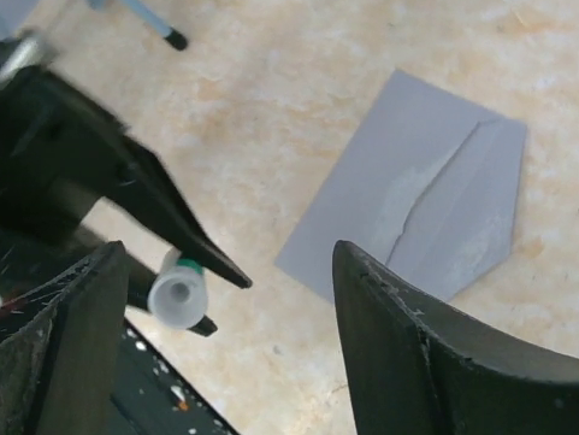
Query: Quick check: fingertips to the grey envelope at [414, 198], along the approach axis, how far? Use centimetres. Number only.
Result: 20.7
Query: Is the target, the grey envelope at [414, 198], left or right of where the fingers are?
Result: right
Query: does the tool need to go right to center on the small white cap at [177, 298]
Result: no
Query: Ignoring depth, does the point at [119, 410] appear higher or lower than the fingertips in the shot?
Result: lower
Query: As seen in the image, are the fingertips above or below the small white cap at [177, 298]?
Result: above
